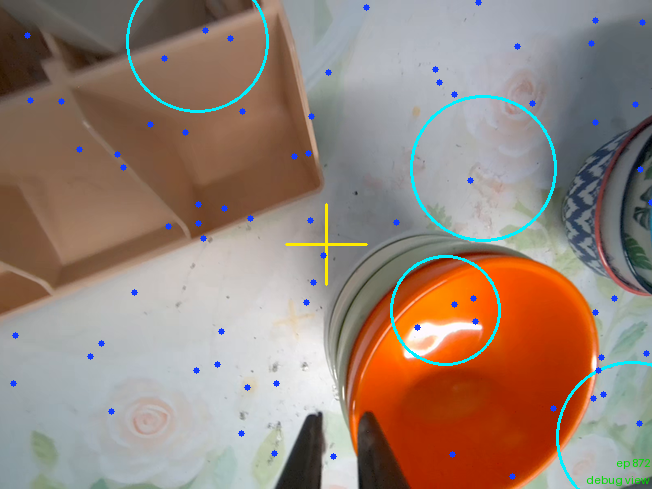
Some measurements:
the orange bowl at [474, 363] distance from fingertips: 8.4 centimeters
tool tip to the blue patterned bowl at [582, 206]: 21.1 centimeters
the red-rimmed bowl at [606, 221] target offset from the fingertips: 16.8 centimeters to the right, 2.9 centimeters up, 10.2 centimeters forward
